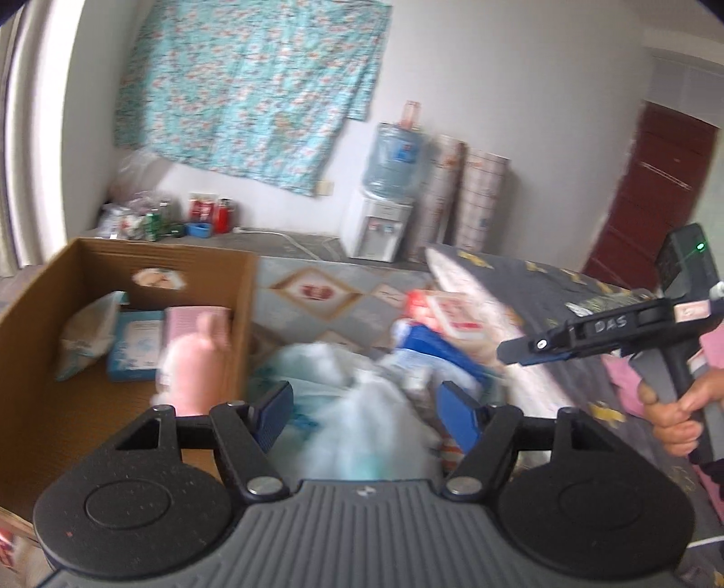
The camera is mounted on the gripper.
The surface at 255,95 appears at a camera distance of 1.40 m.
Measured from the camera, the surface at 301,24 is 1.23 m away.
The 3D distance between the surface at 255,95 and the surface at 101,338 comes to 1.55 m.
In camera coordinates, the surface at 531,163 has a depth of 1.91 m.
